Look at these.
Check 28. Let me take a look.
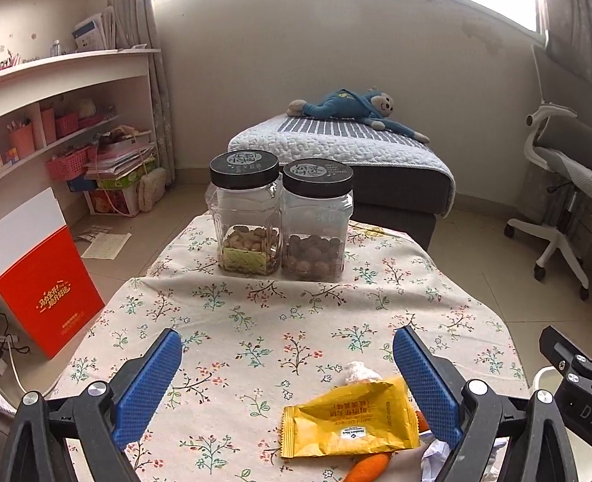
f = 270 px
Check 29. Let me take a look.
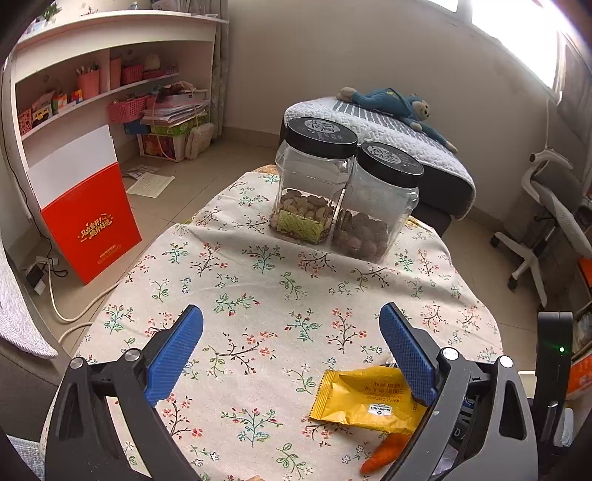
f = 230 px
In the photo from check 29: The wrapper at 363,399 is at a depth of 186 millimetres.
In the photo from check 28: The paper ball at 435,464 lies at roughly 159 millimetres from the camera.
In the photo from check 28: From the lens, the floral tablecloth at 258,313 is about 345 millimetres away.
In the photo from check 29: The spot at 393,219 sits 286 millimetres from the camera.
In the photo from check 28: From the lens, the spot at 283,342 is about 310 millimetres away.
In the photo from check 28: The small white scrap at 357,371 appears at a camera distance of 257 millimetres.
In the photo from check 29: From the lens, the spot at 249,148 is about 1172 millimetres away.
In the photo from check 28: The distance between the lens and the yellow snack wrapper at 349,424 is 212 millimetres.
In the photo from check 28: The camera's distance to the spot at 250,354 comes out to 292 millimetres.
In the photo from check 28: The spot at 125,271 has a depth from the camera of 786 millimetres.
